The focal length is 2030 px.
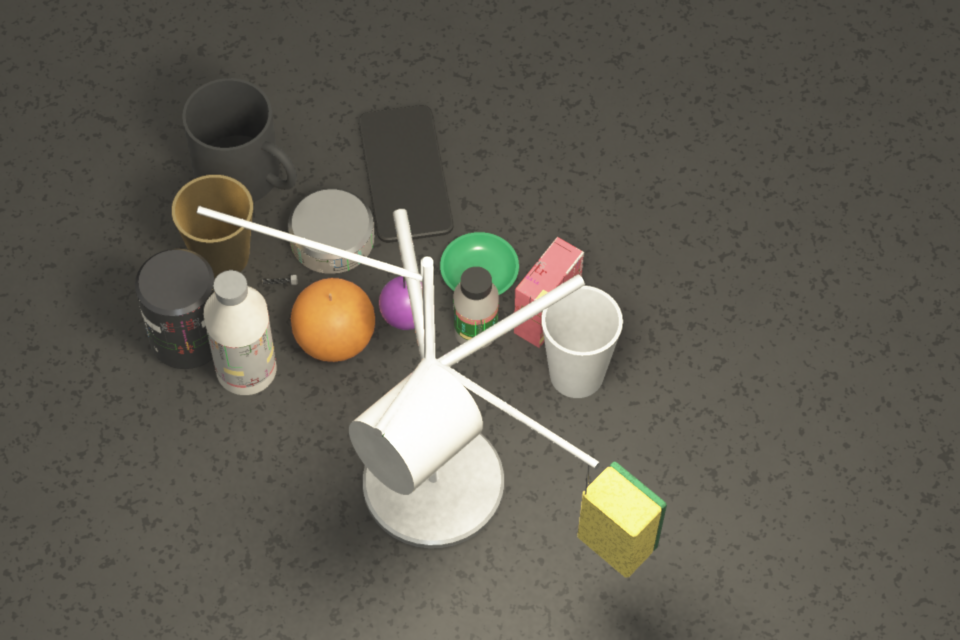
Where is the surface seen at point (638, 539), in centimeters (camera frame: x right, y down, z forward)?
(12.9, 17.9, 164.9)

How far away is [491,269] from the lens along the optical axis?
2031 millimetres

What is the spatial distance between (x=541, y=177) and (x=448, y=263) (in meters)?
0.147

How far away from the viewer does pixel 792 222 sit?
2.067 metres

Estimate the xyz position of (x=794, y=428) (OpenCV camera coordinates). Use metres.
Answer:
(0.302, 0.104, 1.947)

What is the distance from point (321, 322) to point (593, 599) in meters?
0.365

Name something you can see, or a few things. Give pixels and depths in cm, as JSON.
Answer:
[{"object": "bowl", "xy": [480, 255], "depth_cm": 203.9}, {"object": "can", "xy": [176, 306], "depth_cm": 188.4}]

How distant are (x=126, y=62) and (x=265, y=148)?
0.251 metres

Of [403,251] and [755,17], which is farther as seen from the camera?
[755,17]

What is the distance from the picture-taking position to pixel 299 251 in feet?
6.609

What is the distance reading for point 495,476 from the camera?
1904 mm

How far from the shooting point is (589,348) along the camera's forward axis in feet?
6.477

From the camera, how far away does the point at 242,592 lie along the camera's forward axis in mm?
1858

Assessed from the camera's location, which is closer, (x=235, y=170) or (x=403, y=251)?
(x=403, y=251)

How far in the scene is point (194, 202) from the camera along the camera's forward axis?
6.564 feet

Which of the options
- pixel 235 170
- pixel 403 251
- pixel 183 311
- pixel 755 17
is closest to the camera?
pixel 403 251

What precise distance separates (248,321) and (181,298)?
7.3 cm

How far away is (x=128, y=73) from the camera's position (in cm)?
215.7
